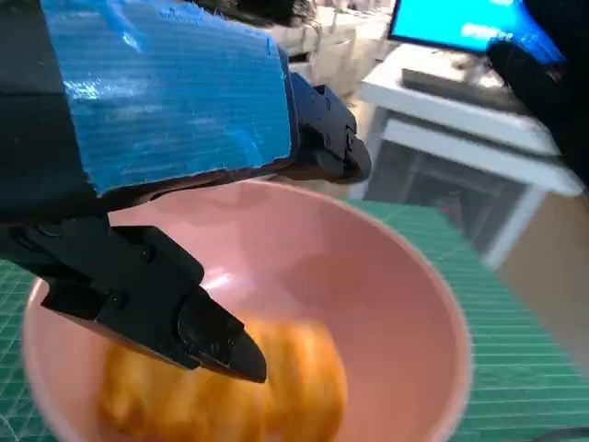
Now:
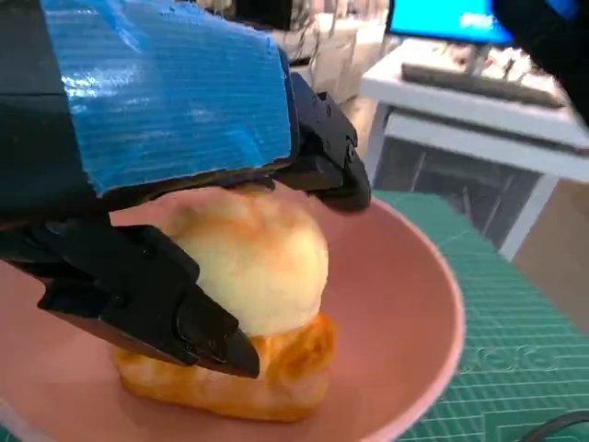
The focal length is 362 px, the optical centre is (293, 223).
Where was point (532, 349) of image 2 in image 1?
[522, 367]
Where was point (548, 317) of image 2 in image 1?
[537, 335]
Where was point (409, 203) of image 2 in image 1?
[408, 215]
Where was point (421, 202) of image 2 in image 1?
[418, 214]
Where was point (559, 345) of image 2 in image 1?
[546, 364]
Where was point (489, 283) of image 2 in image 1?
[483, 300]
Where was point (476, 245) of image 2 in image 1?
[471, 260]
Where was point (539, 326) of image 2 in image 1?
[529, 344]
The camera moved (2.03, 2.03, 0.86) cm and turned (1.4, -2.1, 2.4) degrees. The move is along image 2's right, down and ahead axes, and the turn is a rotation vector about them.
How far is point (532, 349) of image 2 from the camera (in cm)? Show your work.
In image 1: (522, 367)
Lens distortion: small
With the camera's turn undone = (522, 367) rotated by (-1.4, 2.1, -2.4) degrees = (550, 371)
Shift in y = 371 − 349 = 22 px
Pixels from centre = 371 − 223 = 148 px
Depth = (focal length × move down − pixels from centre × move ahead) ÷ shift = (362 × 2.03 − 148 × 0.86) ÷ 22 = (734.86 − 127.28) ÷ 22 = 607.58 ÷ 22 = 27.6 cm
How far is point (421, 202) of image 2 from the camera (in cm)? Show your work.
In image 1: (418, 214)
Lens distortion: small
With the camera's turn undone = (418, 214) rotated by (-1.4, 2.1, -2.4) degrees = (433, 217)
Shift in y = 217 − 202 = 15 px
Pixels from centre = 217 − 223 = -6 px
Depth = (focal length × move down − pixels from centre × move ahead) ÷ shift = (362 × 2.03 − (-6) × 0.86) ÷ 15 = (734.86 − (-5.16)) ÷ 15 = 740.02 ÷ 15 = 49.3 cm
